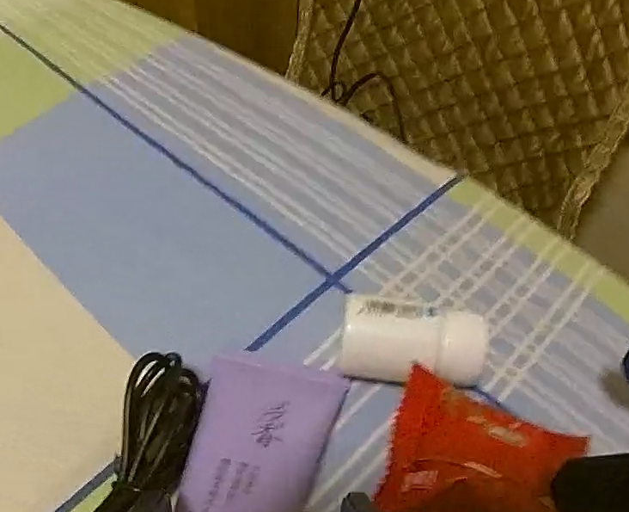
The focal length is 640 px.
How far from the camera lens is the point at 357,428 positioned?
203mm

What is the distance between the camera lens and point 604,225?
2.563 feet

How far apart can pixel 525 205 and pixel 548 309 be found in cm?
52.0

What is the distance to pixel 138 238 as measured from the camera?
24.9cm

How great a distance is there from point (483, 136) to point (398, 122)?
119 mm

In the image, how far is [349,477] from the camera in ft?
0.629

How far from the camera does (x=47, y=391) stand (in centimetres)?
20.1

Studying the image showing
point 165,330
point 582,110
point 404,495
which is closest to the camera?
point 404,495

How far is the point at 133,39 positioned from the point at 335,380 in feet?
0.795

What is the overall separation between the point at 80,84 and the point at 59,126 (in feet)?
0.119

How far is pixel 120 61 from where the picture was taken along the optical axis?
1.089 feet

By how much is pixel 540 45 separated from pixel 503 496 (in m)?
0.567

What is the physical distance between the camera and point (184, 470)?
0.175 m

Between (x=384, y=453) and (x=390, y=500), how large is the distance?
29 millimetres

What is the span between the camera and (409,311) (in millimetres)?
204

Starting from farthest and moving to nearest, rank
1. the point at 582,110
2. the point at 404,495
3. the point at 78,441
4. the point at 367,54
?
the point at 367,54 → the point at 582,110 → the point at 78,441 → the point at 404,495

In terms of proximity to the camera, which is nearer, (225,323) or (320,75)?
(225,323)

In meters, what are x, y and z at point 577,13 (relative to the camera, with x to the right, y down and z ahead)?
(0.264, -0.248, 0.573)

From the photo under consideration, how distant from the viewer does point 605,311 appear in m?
0.247

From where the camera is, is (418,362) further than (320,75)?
No

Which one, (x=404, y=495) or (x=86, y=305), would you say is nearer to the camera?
(x=404, y=495)

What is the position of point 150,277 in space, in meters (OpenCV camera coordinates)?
(-0.062, 0.007, 0.237)

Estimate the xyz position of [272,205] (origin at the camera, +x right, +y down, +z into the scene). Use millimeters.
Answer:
(-17, -21, 267)
